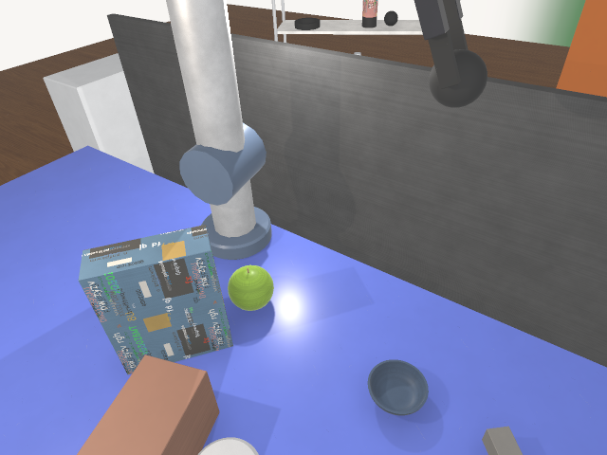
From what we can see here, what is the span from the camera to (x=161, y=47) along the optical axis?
3.587 feet

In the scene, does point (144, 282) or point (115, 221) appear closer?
point (144, 282)

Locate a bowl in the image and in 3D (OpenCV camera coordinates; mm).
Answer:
(397, 387), at (132, 224, 600)

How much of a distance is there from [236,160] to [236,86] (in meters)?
0.117

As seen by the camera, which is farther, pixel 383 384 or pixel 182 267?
pixel 383 384

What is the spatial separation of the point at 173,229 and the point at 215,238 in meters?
0.136

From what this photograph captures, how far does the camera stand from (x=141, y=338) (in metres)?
0.600

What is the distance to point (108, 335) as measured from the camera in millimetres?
577

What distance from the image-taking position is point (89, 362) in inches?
25.81

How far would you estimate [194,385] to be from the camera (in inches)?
20.01

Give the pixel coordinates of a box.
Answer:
(157, 296)

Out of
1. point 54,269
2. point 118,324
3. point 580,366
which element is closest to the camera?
point 118,324

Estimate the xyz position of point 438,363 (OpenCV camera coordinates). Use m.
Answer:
(0.199, 0.200, 0.631)

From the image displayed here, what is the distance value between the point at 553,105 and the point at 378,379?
0.481m

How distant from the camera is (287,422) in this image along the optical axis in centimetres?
57.1

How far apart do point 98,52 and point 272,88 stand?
4208 mm

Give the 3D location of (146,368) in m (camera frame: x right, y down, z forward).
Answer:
(-0.194, 0.174, 0.529)

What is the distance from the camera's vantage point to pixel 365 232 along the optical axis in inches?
40.15

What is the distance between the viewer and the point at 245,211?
79.9 centimetres
